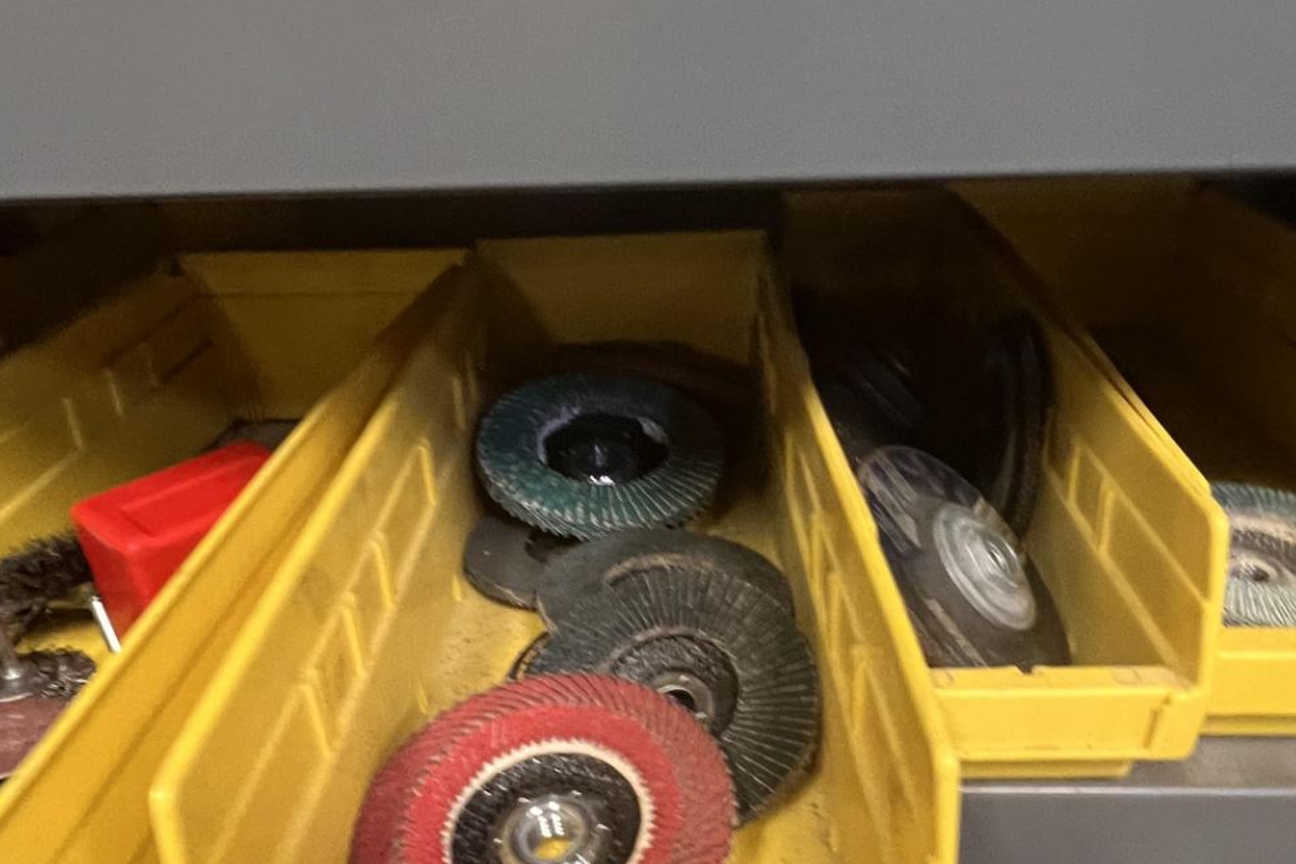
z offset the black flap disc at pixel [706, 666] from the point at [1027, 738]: 0.118 m
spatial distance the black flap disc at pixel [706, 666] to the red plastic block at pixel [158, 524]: 0.208 m
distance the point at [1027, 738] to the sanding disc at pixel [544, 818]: 0.147 m
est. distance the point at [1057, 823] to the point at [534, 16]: 0.247 m
